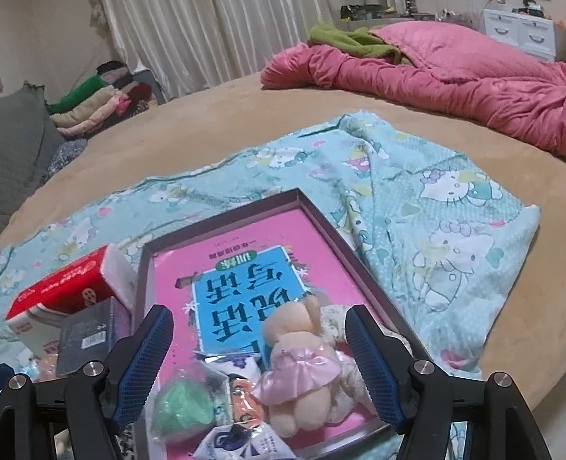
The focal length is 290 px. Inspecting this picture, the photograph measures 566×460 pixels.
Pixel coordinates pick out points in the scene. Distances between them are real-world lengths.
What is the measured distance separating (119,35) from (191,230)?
2715 millimetres

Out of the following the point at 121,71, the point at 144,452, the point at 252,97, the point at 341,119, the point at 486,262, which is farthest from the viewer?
the point at 121,71

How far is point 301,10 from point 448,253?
3155 mm

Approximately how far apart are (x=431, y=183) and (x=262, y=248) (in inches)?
9.97

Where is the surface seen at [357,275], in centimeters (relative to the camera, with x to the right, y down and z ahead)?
(7.3, 4.4, 27.3)

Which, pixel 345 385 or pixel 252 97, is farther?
pixel 252 97

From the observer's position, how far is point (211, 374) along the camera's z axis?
0.629ft

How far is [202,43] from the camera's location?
228.4cm

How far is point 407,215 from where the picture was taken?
0.340 metres

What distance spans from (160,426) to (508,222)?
412mm

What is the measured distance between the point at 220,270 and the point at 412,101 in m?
0.624

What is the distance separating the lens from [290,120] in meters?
0.732

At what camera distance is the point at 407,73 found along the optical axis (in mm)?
650

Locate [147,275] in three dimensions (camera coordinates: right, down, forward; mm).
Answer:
(-169, 57, 333)

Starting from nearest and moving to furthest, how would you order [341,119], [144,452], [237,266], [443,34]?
[144,452] → [237,266] → [341,119] → [443,34]

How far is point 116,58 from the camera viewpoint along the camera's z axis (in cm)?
205.1

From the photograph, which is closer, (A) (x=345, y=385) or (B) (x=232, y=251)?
(A) (x=345, y=385)

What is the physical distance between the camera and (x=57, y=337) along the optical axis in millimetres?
247

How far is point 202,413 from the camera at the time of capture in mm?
166

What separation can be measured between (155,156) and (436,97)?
0.761 meters

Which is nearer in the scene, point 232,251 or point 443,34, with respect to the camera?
point 232,251

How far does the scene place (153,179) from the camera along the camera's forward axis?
1.968 ft

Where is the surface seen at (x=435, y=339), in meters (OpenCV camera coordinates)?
(0.129, 0.091, 0.208)
